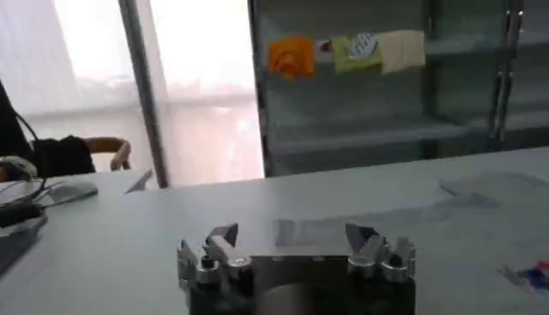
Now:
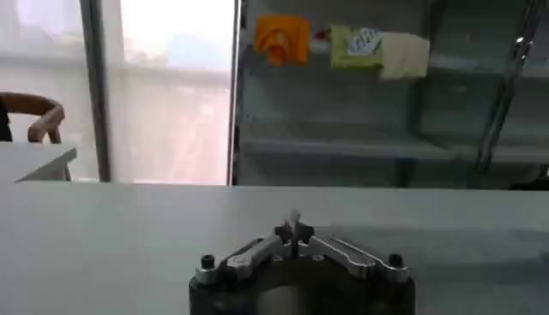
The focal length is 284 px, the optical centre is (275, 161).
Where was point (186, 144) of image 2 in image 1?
[227, 157]
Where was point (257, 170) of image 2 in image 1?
[291, 171]
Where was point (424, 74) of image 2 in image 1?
[424, 63]
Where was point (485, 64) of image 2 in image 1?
[482, 41]
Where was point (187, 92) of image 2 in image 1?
[222, 113]
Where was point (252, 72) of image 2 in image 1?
[272, 87]
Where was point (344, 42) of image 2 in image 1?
[344, 49]
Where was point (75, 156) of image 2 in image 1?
[151, 175]
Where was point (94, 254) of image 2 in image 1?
[183, 224]
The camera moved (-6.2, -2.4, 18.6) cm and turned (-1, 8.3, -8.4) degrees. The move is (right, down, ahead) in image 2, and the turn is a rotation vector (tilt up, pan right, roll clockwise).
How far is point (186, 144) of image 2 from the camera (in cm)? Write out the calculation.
In image 1: (227, 157)
Lens distortion: small
Corrected for the turn = (227, 157) rotated by (1, -8.3, 8.4) degrees = (185, 142)
Parallax in y = 142 - 144 = -2 px, too small to triangulate
Estimated depth ~ 158.7 cm
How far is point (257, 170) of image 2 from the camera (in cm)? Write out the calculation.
In image 1: (291, 171)
Lens distortion: small
Corrected for the turn = (291, 171) rotated by (1, -8.3, 8.4) degrees = (249, 165)
Parallax in x = 249 - 257 = -8 px, too small to triangulate
Estimated depth ~ 143.0 cm
